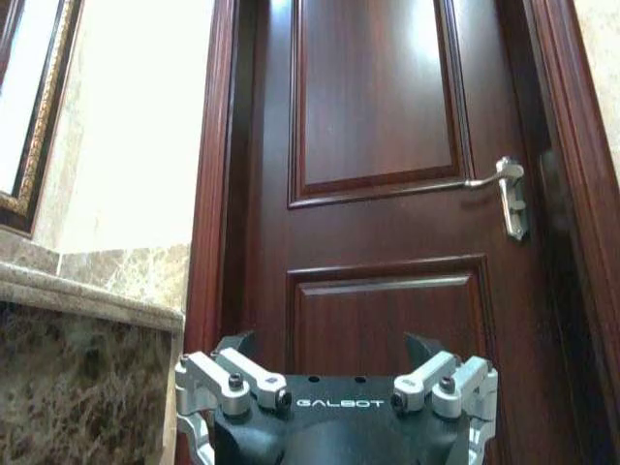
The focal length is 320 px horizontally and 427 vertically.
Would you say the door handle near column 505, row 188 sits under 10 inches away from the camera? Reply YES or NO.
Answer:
NO
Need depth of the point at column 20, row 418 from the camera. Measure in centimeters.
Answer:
39.2 centimeters or so.
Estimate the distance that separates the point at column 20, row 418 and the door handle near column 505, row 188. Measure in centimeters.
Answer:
Looks like 85.7 centimeters.
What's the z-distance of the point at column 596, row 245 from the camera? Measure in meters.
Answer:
It's 0.532 meters away.
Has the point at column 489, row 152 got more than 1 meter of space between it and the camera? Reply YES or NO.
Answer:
NO
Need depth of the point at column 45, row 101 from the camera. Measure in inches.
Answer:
Close to 29.7 inches.
